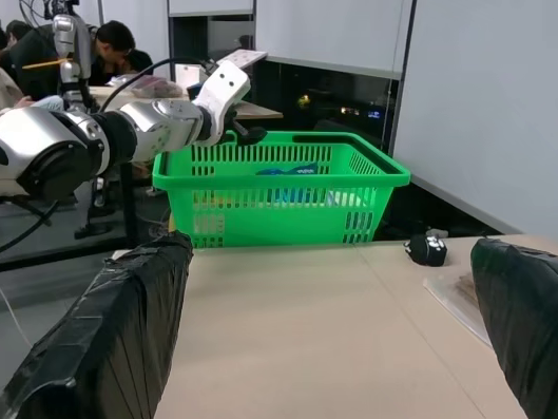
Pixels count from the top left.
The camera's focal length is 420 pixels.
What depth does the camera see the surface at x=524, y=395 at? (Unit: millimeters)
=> about 76 mm
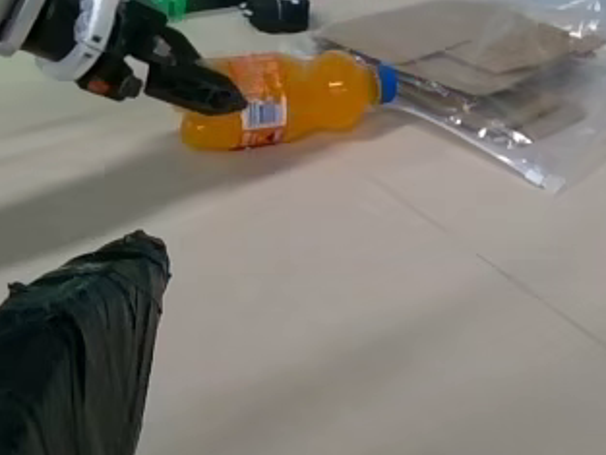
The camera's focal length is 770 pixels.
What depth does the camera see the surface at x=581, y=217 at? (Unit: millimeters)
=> about 441 mm
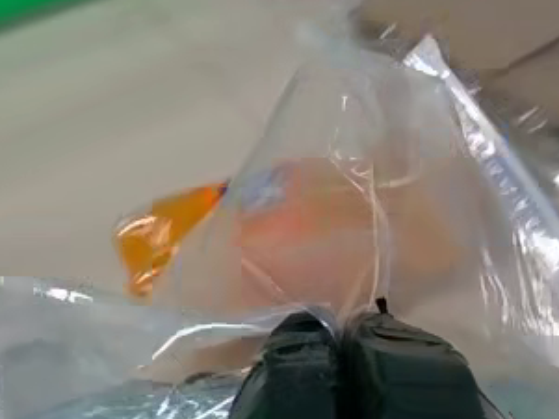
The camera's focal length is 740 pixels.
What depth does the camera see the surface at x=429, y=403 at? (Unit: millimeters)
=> about 67 mm
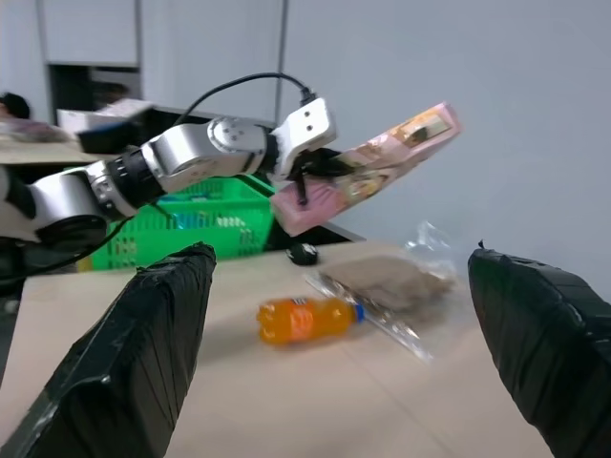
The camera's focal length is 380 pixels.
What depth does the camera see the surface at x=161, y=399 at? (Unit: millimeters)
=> about 66 mm
